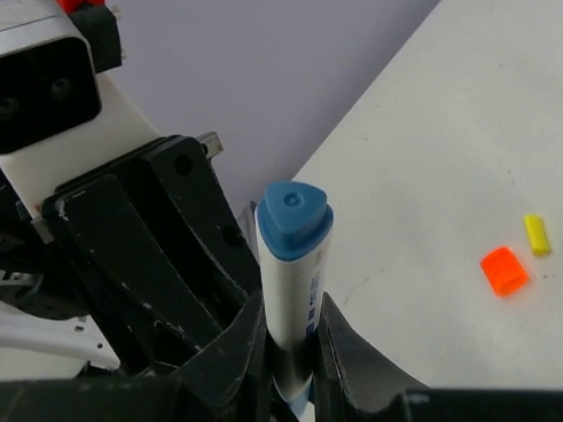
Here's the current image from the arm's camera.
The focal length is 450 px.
Point (336, 170) farther than point (210, 356) by in m? Use a full sentence. -> Along the optical axis, point (336, 170) lies beyond point (210, 356) by 0.512 m.
Find the distance between point (525, 86) and the camera. Report lengths in m. Tell me briefly. -> Point (525, 86) has a depth from the camera of 0.400 m.
I need the actual distance from point (525, 86) to point (73, 331), not the on-screen one. Report lengths in m. Use a full sentence. -> In the real scene, point (525, 86) and point (73, 331) are separated by 0.483 m, point to point.
how far past point (71, 241) is point (73, 331), depth-wise
Report lengths in m. Use a full sentence. -> The depth gap between point (71, 241) and the farther point (73, 331) is 0.286 m.
Measure point (210, 356) to point (71, 241), straight line. Report lengths in m. Use a full sentence. -> Taking depth into account, point (210, 356) and point (71, 241) are 0.089 m apart.
How far off is point (44, 174) from whoever took this picture in m? Tell me briefly. -> The range from the camera to point (44, 174) is 0.171 m.
